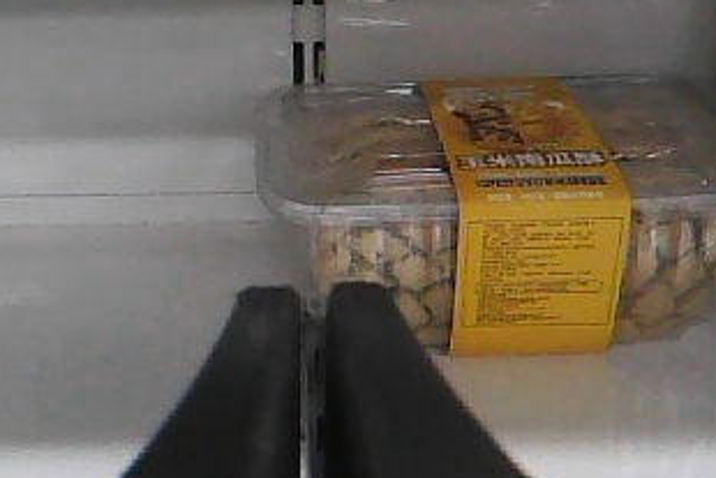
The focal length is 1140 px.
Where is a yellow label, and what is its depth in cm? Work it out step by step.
Position in the image: (527, 204)
Edges: (459, 223), (633, 204)
Span in the image = sqrt((633 - 459)^2 + (223 - 204)^2) = 175 px
Actual span: about 7.4 cm
Depth = focal length * actual span / span in the image = 1140 * 7.4 / 175 = 48.2 cm
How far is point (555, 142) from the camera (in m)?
0.536
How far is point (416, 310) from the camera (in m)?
0.524
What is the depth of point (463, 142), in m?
0.538
